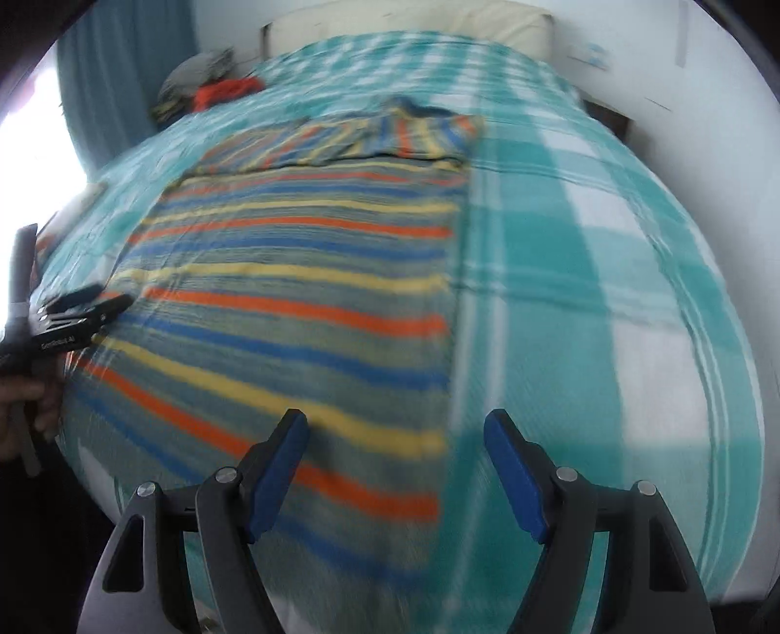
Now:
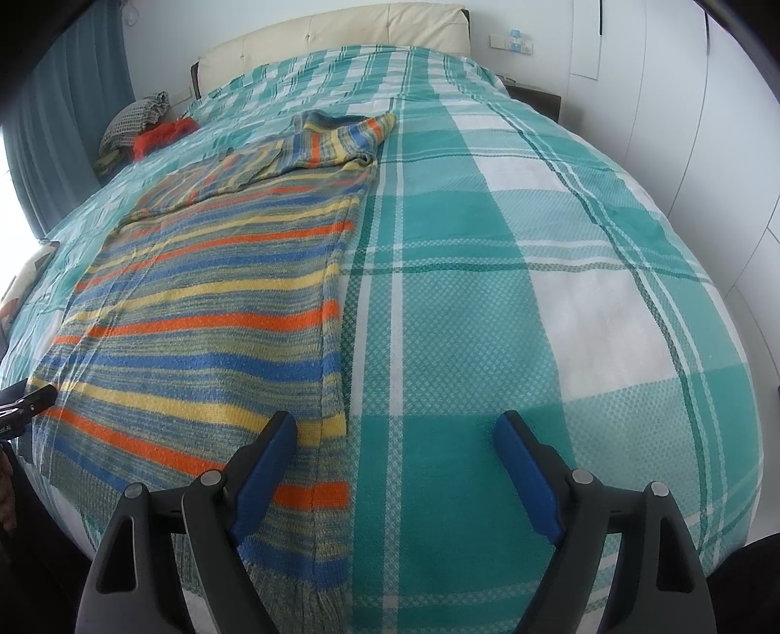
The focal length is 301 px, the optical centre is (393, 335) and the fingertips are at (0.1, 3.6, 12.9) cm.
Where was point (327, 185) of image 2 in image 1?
[420, 181]
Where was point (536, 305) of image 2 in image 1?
[612, 351]
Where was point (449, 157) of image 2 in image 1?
[538, 176]
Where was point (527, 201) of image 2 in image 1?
[611, 242]
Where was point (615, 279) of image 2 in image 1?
[676, 338]
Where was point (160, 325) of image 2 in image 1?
[237, 300]
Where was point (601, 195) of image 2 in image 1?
[674, 248]
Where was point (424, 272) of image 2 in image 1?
[520, 299]
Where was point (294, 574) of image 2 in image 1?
[376, 577]
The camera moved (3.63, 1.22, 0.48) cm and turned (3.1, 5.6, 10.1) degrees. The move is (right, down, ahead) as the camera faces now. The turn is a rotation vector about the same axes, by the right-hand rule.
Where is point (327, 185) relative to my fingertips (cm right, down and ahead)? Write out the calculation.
Same point in image 1: (420, 181)
Lens distortion: too large to triangulate
Depth ≈ 23.4 cm
Right of the camera ≈ -5.7 cm
Down from the camera ≈ -13.0 cm
Offset = (right, down, depth) - fingertips = (-5.7, -13.0, 23.4) - (0.1, 3.6, 12.9) = (-5.8, -16.6, 10.5) cm
Between the fingers? no
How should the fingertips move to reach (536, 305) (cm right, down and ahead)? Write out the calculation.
Same point in image 1: (612, 351)
Lens distortion: too large to triangulate
Depth ≈ 14.2 cm
Right of the camera ≈ 7.4 cm
Down from the camera ≈ -1.6 cm
Offset = (right, down, depth) - fingertips = (7.4, -1.6, 14.2) - (0.1, 3.6, 12.9) = (7.3, -5.2, 1.3) cm
Between the fingers? no
